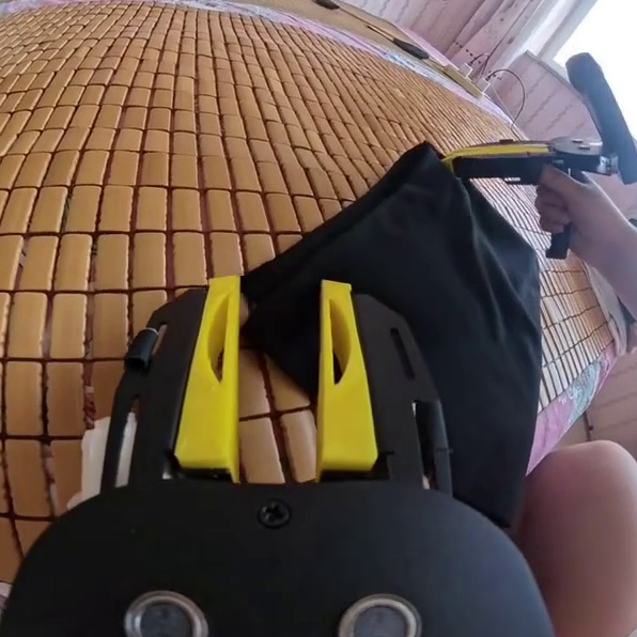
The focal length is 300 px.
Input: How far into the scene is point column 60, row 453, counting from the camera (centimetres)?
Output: 10.0
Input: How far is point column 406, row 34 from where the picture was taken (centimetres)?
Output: 103.7
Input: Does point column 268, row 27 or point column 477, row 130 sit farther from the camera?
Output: point column 477, row 130
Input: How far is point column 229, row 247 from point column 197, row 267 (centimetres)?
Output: 2.6
